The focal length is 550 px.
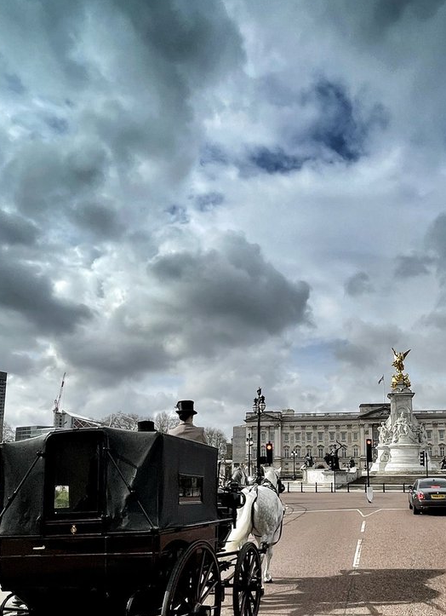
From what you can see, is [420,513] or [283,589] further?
[420,513]

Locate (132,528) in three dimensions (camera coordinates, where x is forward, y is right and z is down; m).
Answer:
(4.66, -0.79, 1.95)

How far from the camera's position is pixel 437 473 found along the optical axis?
70.5 meters

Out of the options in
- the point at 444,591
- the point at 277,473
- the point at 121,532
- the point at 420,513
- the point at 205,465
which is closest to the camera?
the point at 121,532

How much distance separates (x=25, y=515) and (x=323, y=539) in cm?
1277

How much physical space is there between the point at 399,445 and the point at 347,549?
2279 inches

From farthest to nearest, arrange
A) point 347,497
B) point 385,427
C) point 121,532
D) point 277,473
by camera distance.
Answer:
point 385,427 → point 347,497 → point 277,473 → point 121,532

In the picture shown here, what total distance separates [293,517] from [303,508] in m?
6.73

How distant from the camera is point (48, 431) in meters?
5.12

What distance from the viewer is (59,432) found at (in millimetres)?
5059

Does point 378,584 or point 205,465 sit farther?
point 378,584

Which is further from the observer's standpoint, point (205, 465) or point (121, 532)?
point (205, 465)

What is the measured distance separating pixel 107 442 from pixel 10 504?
108 centimetres

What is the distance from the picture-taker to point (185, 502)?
18.0 feet

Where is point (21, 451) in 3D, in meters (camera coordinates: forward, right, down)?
(5.23, -1.91, 1.40)

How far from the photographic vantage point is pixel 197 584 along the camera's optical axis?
503 cm

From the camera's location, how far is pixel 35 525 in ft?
15.8

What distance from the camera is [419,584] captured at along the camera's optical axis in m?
8.84

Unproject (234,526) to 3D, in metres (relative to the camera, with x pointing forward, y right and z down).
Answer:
(7.82, 0.17, 3.26)

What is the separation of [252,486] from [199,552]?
4163 mm

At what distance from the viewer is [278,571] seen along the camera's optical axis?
10556mm

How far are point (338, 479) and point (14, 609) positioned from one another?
67096mm

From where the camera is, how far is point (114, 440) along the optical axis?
16.3 ft
